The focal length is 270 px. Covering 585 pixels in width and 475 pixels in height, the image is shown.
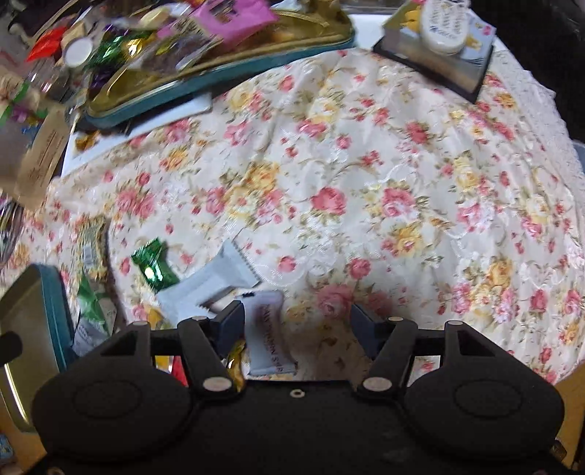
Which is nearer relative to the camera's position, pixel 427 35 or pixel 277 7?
pixel 427 35

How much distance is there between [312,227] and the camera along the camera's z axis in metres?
0.200

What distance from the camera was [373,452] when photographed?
0.120 feet

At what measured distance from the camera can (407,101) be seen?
0.683ft

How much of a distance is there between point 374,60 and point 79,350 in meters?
0.399

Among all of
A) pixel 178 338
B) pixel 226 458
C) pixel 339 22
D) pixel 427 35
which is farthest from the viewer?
pixel 339 22

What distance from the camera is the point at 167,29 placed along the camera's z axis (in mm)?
185

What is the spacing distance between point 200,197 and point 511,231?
0.878 feet

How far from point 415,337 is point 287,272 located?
0.125 meters

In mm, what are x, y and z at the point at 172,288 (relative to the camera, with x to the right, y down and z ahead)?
(-97, 37, 191)

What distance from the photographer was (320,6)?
0.639ft

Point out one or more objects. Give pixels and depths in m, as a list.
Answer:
- book [439,62]: 0.198 m
- small green candy [154,267]: 0.196 m

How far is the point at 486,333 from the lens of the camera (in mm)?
168

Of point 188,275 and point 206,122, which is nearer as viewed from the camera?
point 188,275

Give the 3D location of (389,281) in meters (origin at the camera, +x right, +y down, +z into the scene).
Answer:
(0.065, 0.030, 0.188)

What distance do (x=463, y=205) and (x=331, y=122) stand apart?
0.128 m

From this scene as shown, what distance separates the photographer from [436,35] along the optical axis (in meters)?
0.157

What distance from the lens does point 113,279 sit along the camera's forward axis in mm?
215
